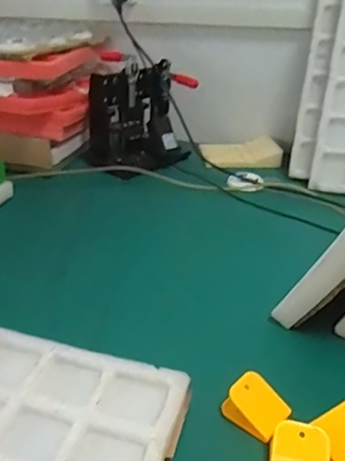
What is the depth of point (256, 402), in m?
0.46
